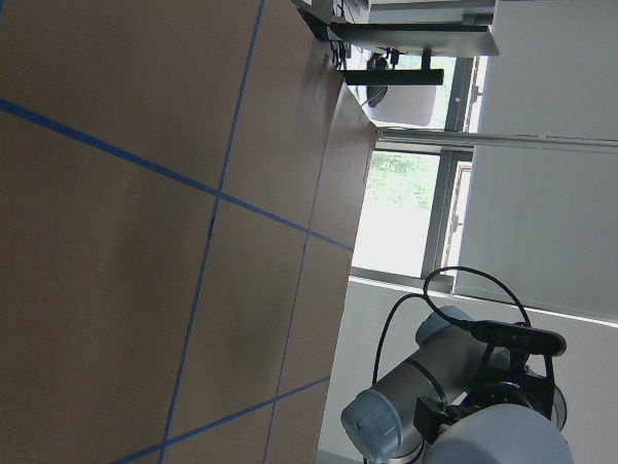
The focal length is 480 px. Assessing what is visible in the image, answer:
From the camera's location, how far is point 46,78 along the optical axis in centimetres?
46.5

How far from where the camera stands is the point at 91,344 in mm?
567

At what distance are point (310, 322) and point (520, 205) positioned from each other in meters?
1.625

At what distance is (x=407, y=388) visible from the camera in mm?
618

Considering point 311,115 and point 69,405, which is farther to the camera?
point 311,115

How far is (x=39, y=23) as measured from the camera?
0.450 metres

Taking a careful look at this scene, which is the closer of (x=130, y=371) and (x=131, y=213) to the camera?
(x=131, y=213)

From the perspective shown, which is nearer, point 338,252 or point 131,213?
point 131,213

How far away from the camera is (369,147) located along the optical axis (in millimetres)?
1485

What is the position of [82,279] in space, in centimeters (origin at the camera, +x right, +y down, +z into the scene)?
(-25.6, 5.3, 54.1)

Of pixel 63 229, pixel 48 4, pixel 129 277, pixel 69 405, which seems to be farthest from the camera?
pixel 129 277

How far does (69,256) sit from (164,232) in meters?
0.152

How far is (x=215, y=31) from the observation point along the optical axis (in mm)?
696

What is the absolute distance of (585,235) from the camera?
227.2cm

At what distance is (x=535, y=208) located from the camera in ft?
7.786

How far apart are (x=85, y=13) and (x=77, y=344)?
1.181 ft

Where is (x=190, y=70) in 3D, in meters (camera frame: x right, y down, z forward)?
(-0.163, -0.223, 0.659)

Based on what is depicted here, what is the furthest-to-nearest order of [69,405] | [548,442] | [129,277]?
1. [129,277]
2. [69,405]
3. [548,442]

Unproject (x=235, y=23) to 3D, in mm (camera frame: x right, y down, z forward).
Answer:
(-113, -323, 739)

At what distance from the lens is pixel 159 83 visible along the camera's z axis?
609 millimetres

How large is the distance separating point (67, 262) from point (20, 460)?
0.211m

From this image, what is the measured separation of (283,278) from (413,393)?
1.587ft

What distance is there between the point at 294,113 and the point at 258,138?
0.491 feet
